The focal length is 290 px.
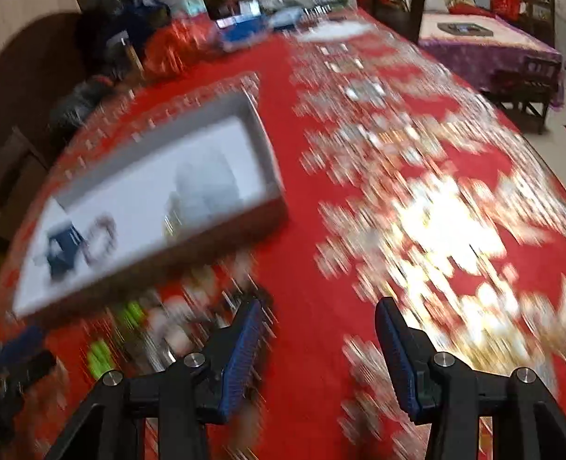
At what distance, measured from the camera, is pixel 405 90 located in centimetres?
29.8

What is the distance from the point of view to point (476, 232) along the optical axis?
6.53 inches

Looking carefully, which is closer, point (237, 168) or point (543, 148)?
point (237, 168)

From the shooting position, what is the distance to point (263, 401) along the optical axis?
0.143m

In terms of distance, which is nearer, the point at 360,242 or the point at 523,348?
the point at 523,348

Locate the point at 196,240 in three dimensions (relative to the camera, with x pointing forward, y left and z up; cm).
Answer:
(20.2, 6.3, -0.7)

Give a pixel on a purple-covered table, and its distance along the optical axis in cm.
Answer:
(488,40), 109.4 cm

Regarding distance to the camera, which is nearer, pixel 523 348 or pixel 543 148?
pixel 523 348

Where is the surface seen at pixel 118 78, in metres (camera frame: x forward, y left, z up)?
(0.941, 0.708, 0.625)

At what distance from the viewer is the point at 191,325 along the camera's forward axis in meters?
0.180

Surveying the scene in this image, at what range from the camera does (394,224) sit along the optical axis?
19.0cm

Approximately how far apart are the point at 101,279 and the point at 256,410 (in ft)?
0.523

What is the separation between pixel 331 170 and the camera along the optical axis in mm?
240

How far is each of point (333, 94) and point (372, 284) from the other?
0.257 meters

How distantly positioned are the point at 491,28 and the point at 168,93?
2118mm

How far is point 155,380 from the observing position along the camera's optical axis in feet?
0.243

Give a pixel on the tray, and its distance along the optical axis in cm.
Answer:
(264, 217), 20.6 cm

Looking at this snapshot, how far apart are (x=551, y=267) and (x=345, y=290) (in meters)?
0.148

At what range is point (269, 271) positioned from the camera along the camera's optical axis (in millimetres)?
196
